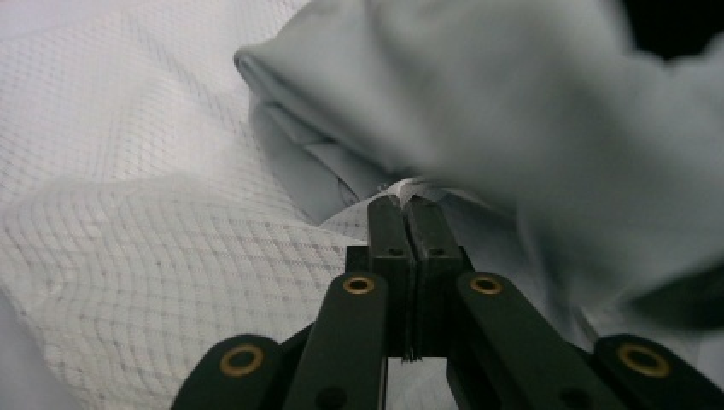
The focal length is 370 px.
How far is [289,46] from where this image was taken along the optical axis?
157mm

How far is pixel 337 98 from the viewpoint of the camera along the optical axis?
0.470ft

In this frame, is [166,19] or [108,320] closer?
[108,320]

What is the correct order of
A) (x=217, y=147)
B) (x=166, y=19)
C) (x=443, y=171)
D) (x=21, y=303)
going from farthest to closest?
(x=166, y=19)
(x=217, y=147)
(x=21, y=303)
(x=443, y=171)

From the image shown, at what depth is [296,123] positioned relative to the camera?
0.559ft

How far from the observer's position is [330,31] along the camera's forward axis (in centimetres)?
14.9

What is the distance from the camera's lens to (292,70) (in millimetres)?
152

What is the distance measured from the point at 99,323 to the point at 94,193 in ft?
0.225

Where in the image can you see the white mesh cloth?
[154, 248]

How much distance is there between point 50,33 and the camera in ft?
0.820

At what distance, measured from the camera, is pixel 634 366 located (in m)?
0.055

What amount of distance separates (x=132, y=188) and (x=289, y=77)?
10.1 centimetres

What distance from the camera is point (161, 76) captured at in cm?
23.7

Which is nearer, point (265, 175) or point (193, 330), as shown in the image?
point (193, 330)

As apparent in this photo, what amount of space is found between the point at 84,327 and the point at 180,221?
56 millimetres

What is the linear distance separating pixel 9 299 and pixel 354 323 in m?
0.168

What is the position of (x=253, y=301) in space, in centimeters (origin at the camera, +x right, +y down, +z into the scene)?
(-4.7, 4.1, 15.9)

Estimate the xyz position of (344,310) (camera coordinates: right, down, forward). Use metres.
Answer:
(-0.003, 0.018, 0.064)
